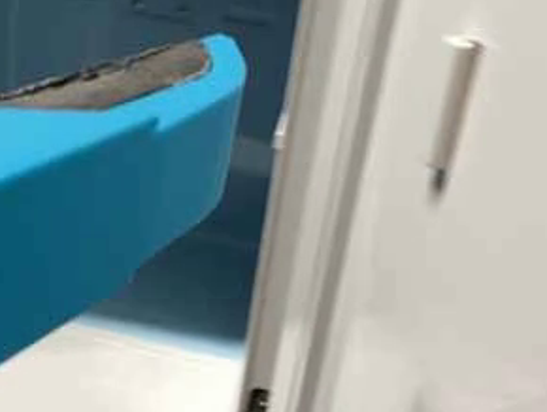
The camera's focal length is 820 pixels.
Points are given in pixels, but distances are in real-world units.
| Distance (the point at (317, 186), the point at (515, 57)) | 12.7 cm |
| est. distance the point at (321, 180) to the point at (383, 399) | 8.2 cm |
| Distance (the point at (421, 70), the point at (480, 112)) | 3.5 cm |
